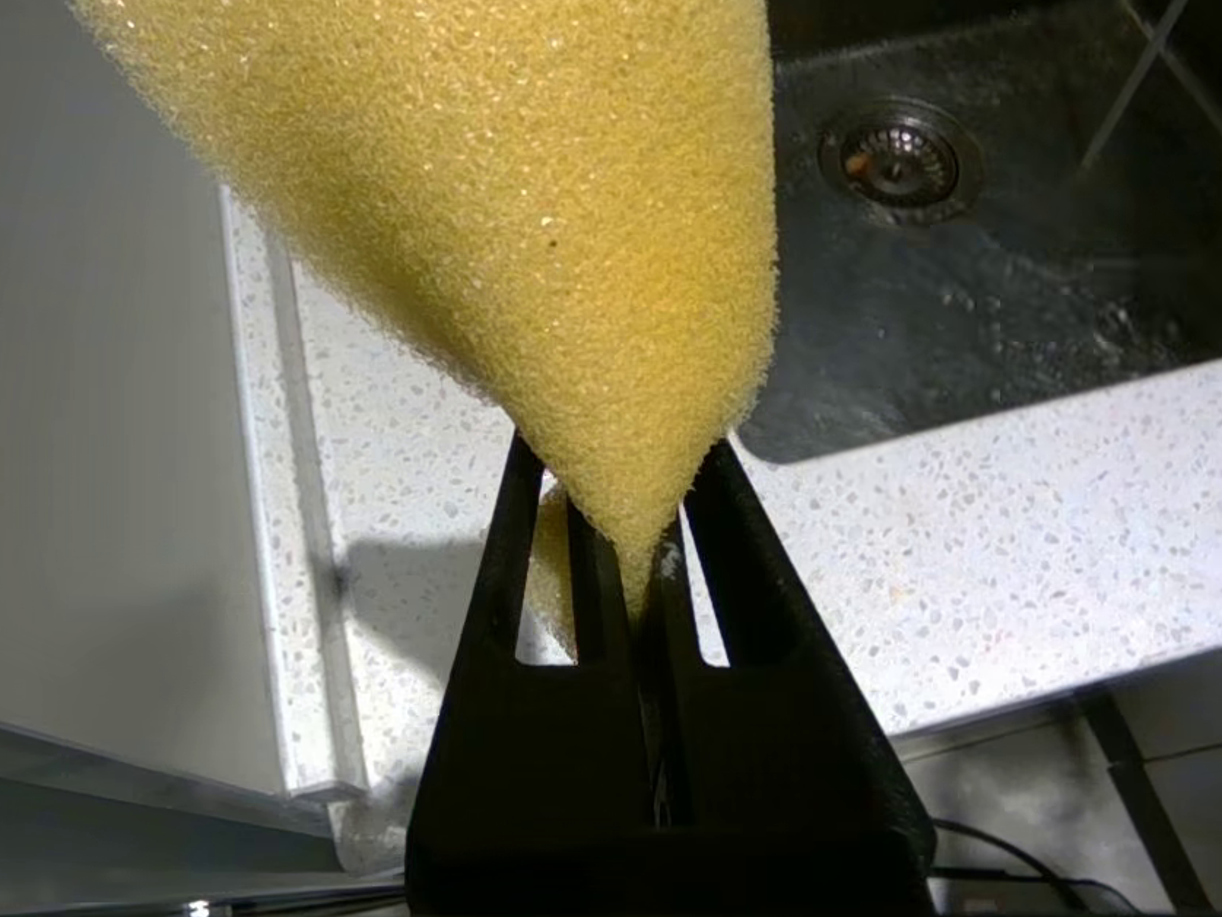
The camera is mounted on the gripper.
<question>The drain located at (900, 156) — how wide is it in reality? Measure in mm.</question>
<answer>113 mm</answer>
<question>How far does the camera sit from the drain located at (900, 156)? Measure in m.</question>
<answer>0.692 m</answer>
